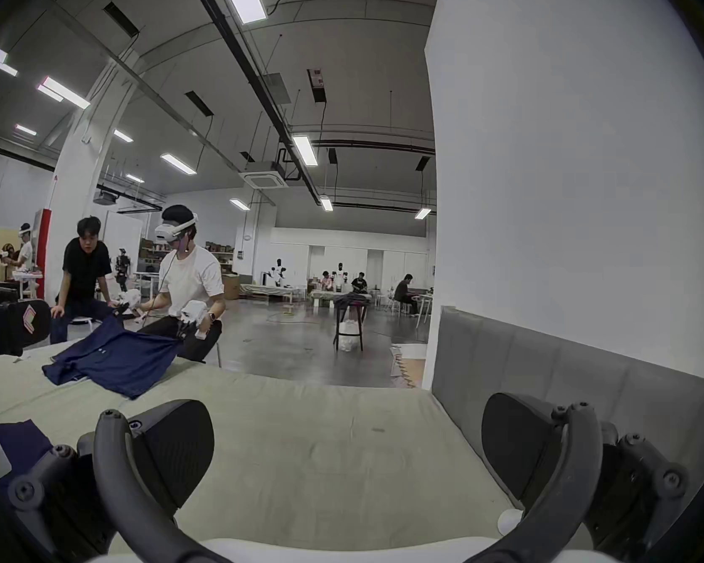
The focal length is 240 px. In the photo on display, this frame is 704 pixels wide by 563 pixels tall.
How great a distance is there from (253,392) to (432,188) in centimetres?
1047.1

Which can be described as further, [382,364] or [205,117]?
[205,117]

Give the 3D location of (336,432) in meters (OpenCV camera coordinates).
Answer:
(-0.045, 0.456, 0.627)

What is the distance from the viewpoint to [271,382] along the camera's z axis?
0.93 metres

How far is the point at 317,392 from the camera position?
0.89 m

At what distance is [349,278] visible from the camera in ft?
28.95

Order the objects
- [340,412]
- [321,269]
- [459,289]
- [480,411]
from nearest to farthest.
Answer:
[480,411] → [340,412] → [459,289] → [321,269]

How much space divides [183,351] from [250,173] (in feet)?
17.14

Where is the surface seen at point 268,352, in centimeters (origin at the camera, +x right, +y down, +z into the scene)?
(-103.4, 87.5, 275.9)

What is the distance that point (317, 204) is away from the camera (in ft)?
27.51

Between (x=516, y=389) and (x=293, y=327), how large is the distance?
13.909ft

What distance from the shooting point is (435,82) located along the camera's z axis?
132.0 cm

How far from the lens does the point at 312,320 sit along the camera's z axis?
17.140ft

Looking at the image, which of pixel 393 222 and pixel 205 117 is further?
pixel 393 222

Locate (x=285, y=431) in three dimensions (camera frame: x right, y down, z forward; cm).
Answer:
(-19.6, 44.5, 60.3)

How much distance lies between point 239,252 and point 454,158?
9482 millimetres

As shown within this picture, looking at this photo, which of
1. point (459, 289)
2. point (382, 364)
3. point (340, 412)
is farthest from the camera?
point (382, 364)

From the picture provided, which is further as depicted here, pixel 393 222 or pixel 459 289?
pixel 393 222

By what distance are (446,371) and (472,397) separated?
0.22 m

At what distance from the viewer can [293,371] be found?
2269 millimetres

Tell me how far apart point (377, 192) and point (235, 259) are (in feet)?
21.89

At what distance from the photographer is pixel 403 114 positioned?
5.19 metres

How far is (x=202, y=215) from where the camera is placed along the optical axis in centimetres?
905.7
